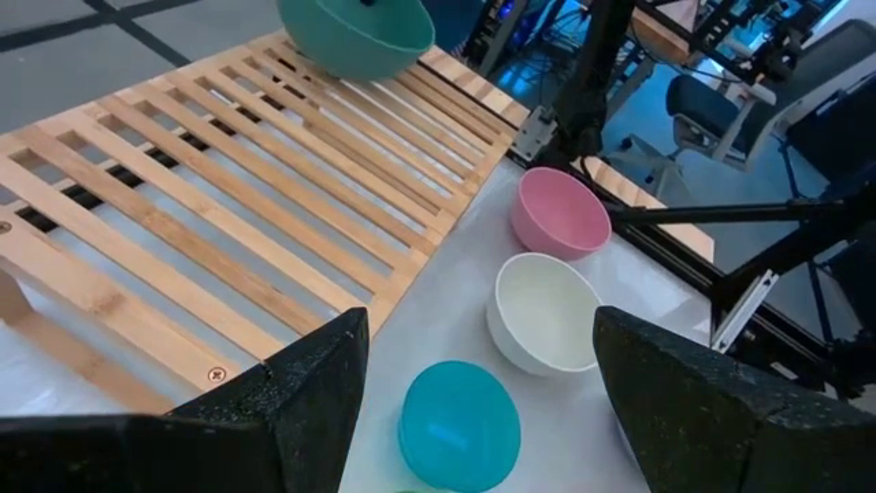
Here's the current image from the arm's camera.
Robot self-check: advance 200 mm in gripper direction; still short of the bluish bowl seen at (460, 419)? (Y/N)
Y
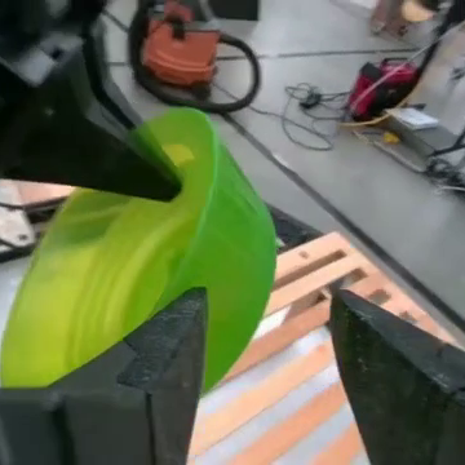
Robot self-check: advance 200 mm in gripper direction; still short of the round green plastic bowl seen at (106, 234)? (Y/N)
N
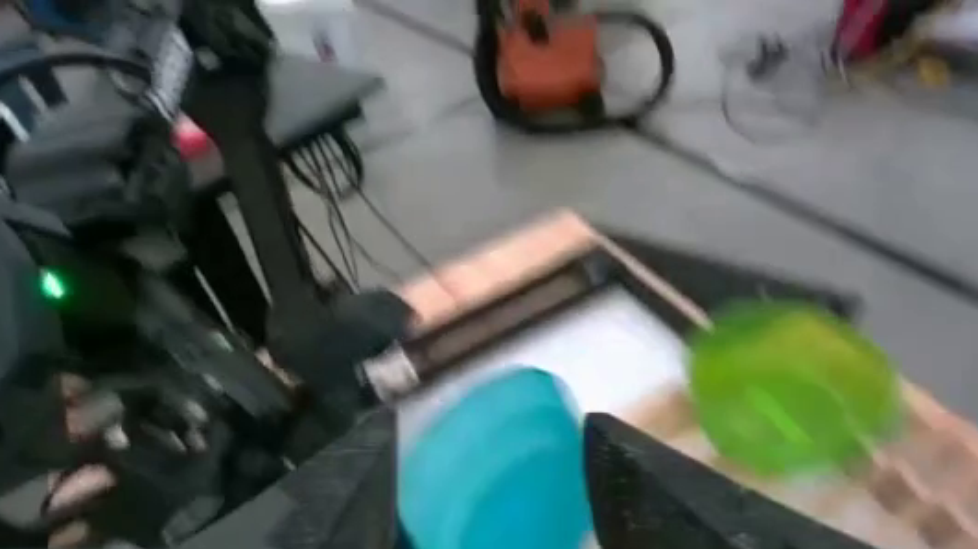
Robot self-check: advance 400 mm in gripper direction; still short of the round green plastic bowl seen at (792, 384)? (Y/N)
N
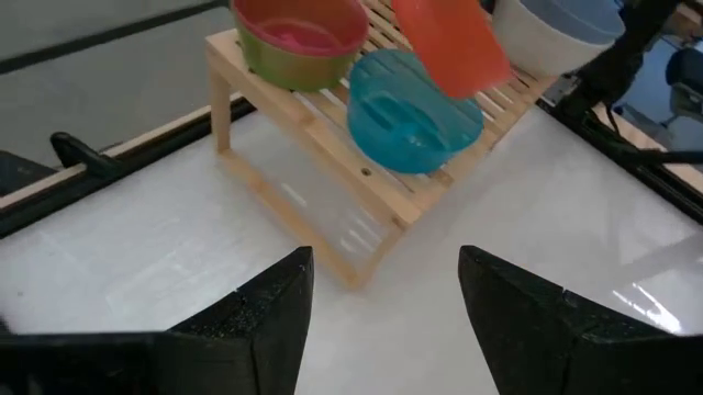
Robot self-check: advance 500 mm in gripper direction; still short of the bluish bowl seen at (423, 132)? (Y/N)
N
